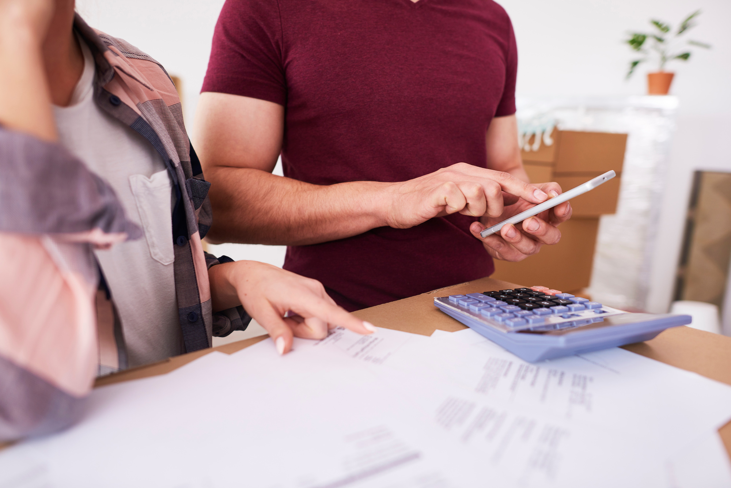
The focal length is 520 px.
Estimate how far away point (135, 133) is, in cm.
41.2
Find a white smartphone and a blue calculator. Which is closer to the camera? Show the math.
White smartphone: at (551, 201), depth ≈ 43.2 cm
Blue calculator: at (552, 321), depth ≈ 36.8 cm
Compare the depths: 36.8 < 43.2
Closer to the camera: blue calculator
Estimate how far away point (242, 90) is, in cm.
57.1
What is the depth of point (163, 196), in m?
0.414
